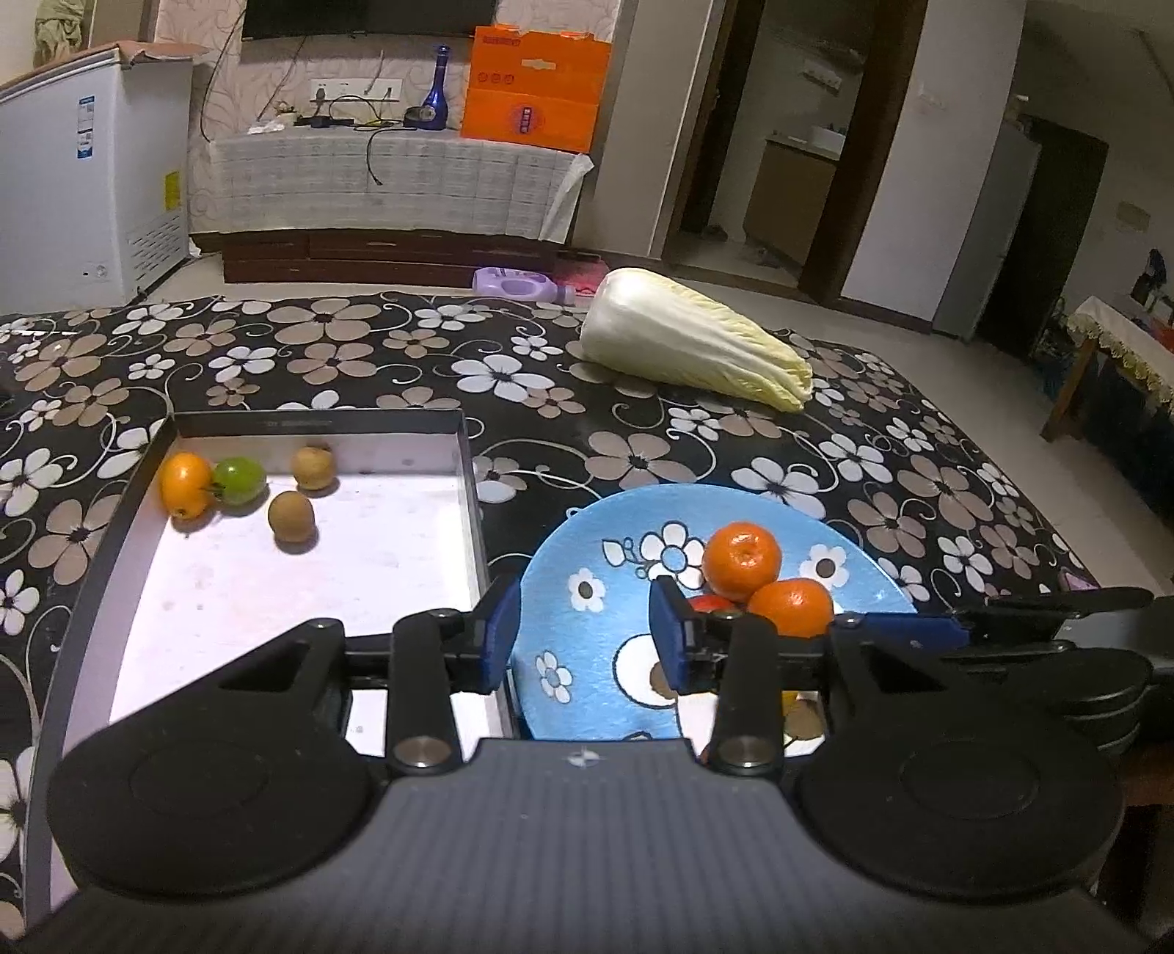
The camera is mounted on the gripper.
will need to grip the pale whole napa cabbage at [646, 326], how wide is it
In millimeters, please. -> Approximately 74 millimeters.
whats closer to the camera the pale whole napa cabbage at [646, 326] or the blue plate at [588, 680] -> The blue plate.
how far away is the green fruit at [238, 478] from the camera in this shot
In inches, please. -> Approximately 9.6 inches.
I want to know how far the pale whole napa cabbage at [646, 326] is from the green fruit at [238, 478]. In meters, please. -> Approximately 0.303 meters.
